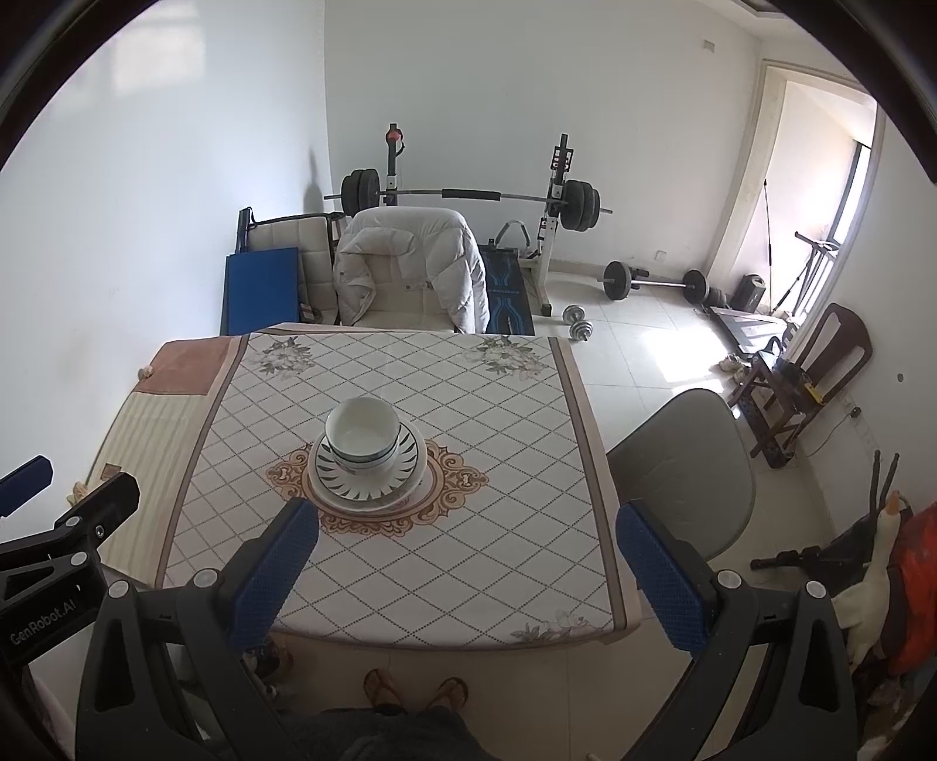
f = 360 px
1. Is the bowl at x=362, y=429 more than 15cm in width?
nope
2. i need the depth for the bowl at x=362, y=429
54cm
